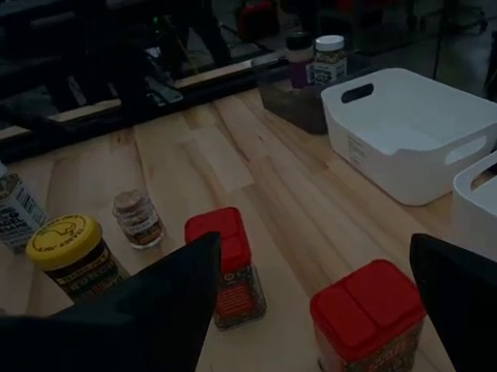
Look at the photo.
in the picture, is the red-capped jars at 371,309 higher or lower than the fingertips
lower
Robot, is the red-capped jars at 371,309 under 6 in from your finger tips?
yes
